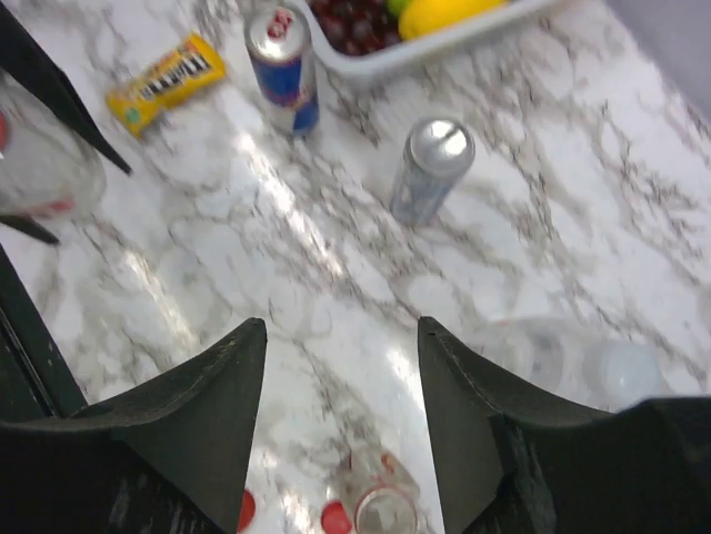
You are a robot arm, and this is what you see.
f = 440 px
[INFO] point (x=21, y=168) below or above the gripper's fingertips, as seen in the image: Above
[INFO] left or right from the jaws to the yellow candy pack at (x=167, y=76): Left
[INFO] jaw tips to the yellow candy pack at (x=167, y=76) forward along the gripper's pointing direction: 357 millimetres
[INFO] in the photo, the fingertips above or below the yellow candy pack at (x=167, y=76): Below
